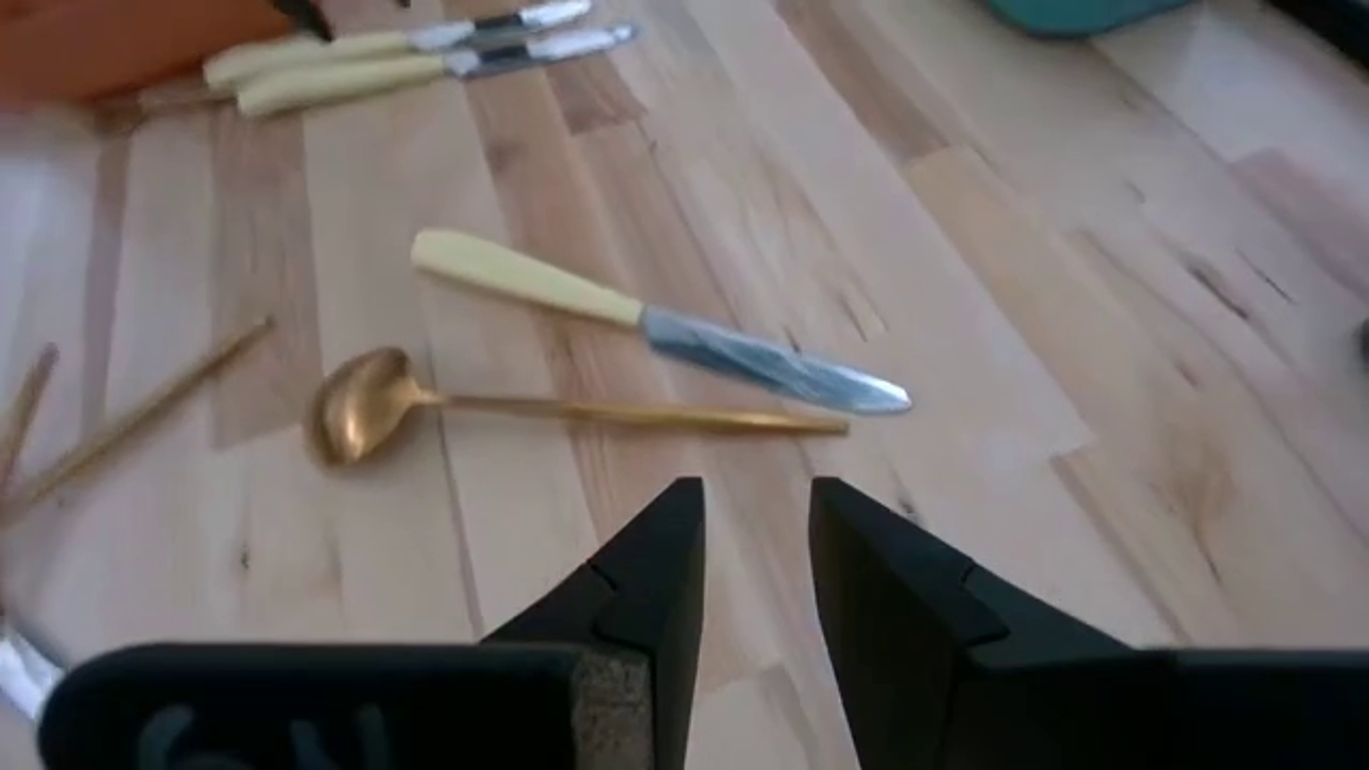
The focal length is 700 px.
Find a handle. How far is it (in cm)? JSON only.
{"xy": [454, 255], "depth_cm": 29.7}
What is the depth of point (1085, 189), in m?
0.301
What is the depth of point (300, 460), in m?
0.264
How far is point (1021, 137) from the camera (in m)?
0.320
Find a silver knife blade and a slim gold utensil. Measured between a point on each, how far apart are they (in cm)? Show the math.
Silver knife blade: pixel (805, 377), depth ≈ 26.4 cm
Slim gold utensil: pixel (368, 396), depth ≈ 25.9 cm
Gap in the image plane ≈ 16.4 cm
Depth gap = 26.4 - 25.9 = 0.5 cm
Total distance = √(gap in the image plane² + depth gap²) = √(16.4² + 0.5²) = 16.4 cm
